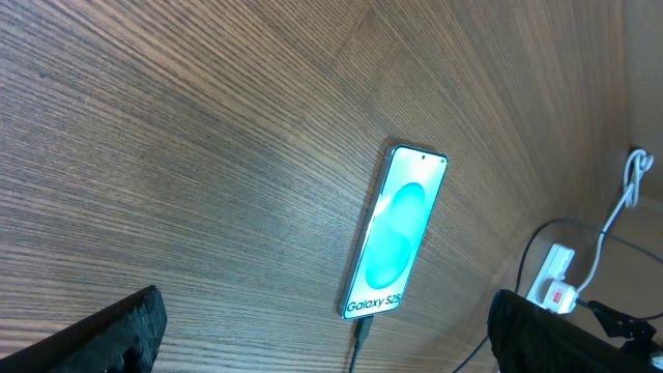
Prompt: How far to the side of the end effector does the phone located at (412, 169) lie?
Response: Looks like 2.4 inches right.

Prompt: Estimate how much forward motion is left before the fingertips draw level with the phone.
Response: Looks like 6.5 inches.

